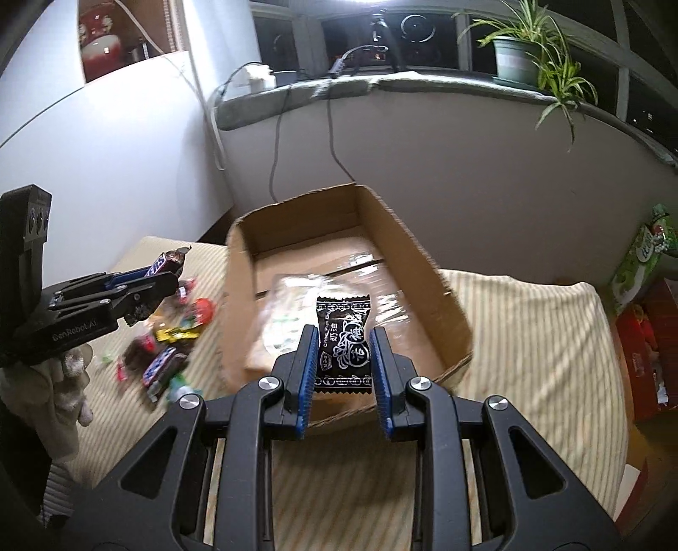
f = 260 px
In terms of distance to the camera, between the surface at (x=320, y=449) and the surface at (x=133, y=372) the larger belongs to the surface at (x=133, y=372).
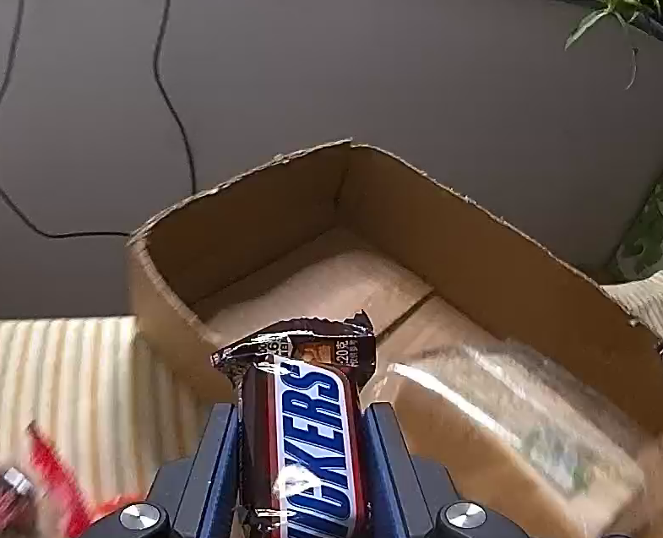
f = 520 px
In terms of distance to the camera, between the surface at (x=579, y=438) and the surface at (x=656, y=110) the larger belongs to the surface at (x=656, y=110).
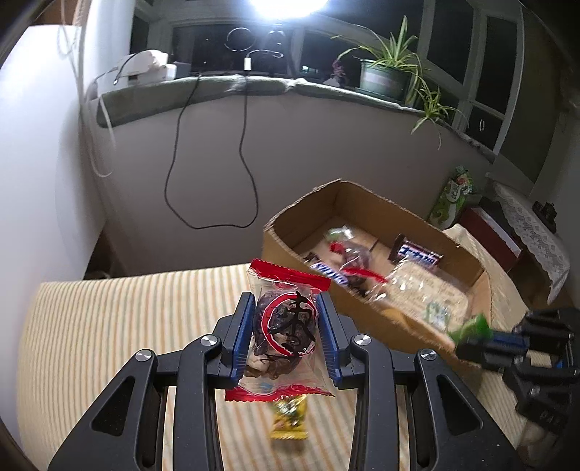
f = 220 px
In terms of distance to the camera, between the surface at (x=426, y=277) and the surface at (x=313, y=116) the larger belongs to the surface at (x=313, y=116).
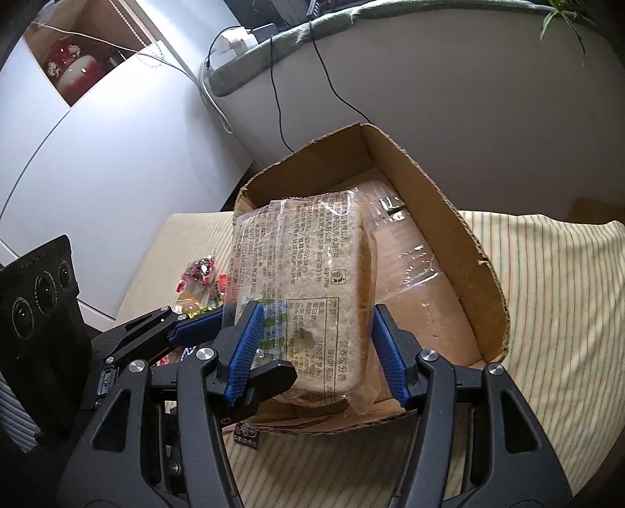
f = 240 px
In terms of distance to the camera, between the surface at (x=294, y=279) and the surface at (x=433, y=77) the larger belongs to the surface at (x=433, y=77).
